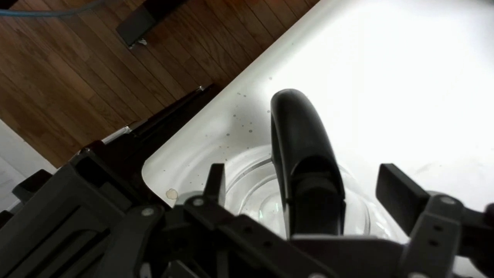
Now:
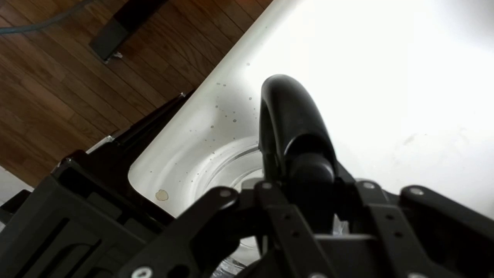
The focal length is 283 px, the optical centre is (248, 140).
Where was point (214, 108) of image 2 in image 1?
[231, 116]
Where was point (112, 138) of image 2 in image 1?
[129, 129]
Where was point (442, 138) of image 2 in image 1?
[457, 172]
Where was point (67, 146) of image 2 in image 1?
[85, 125]
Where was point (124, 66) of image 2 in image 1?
[147, 53]
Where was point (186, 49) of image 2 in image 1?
[209, 42]
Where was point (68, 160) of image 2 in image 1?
[87, 149]
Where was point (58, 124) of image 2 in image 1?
[77, 102]
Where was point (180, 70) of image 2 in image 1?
[201, 62]
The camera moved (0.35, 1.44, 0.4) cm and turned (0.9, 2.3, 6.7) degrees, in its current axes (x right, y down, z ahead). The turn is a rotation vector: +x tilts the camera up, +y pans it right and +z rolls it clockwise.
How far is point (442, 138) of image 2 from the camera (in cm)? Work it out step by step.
In image 1: (457, 172)
Lens distortion: small
Corrected for the turn = (457, 172) rotated by (-0.9, -2.3, -6.7) degrees = (443, 152)
Disparity in y = 152 - 138 = 14 px
Pixels from centre = 152 - 140 = 12 px
Depth = (focal length * move down - pixels from centre * move ahead) / disparity = (283 * 1.44 - 12 * 0.4) / 14 = (407.52 - 4.8) / 14 = 402.72 / 14 = 28.8 cm
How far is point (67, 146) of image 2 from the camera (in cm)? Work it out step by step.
In image 1: (85, 125)
Lens distortion: small
Corrected for the turn = (85, 125) rotated by (-0.9, -2.3, -6.7) degrees = (69, 149)
Disparity in y = 149 - 146 = 3 px, too small to triangulate
Estimated depth ≈ 123.7 cm
